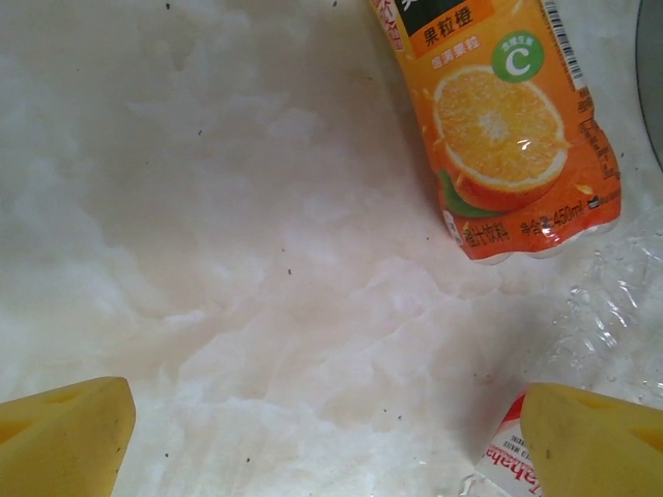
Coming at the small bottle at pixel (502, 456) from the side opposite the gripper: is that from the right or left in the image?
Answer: right
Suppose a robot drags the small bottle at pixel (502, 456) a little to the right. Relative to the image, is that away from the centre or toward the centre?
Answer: away from the centre
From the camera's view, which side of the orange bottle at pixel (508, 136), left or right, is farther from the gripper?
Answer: right
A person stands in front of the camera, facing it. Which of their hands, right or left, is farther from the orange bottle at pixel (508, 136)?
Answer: right
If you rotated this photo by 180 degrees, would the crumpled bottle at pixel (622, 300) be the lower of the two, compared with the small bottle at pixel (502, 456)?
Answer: yes
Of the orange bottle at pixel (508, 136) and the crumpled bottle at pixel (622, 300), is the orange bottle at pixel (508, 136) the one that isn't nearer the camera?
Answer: no
